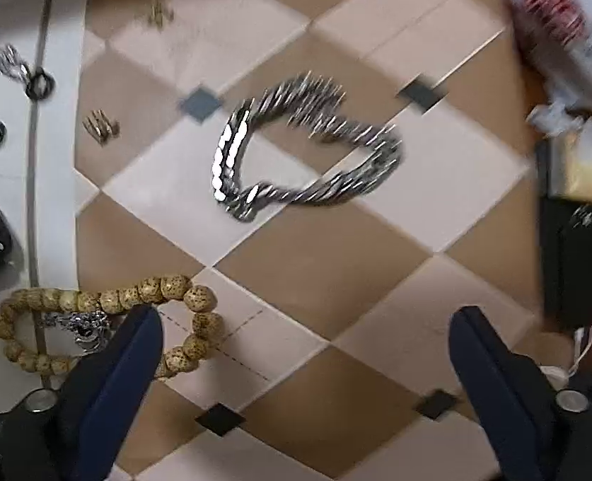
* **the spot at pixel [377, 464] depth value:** 15.9 cm
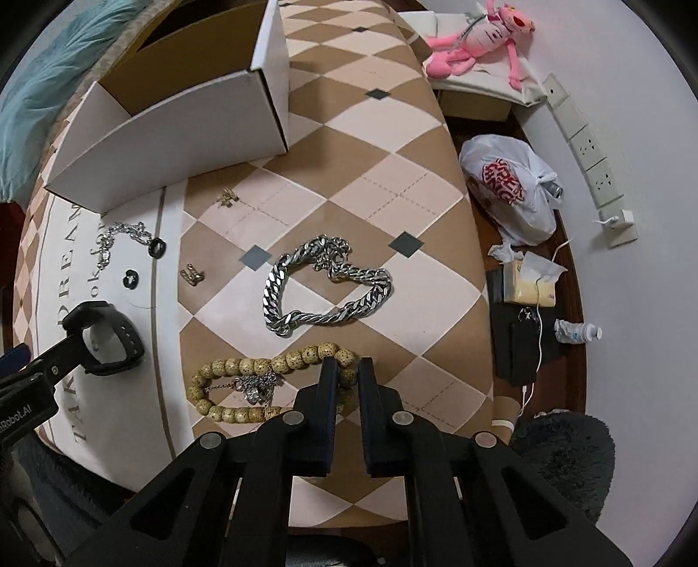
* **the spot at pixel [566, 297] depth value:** 53.2 cm
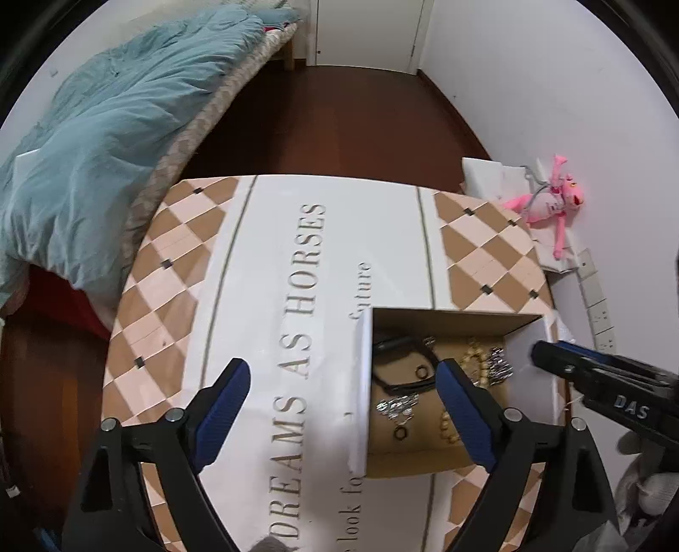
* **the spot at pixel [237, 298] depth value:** 25.3 cm
